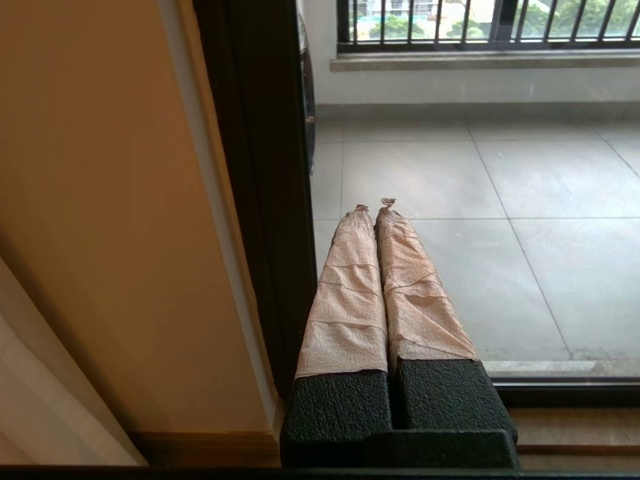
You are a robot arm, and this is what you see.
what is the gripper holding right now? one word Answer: Nothing
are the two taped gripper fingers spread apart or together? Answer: together, nearly closed
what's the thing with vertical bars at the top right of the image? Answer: It's a dark metal railing.
Compute the depth difference, the surface at (193, 296) minus the surface at (207, 57). Report lengths in cm. Answer in JSON. Answer: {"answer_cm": 15}
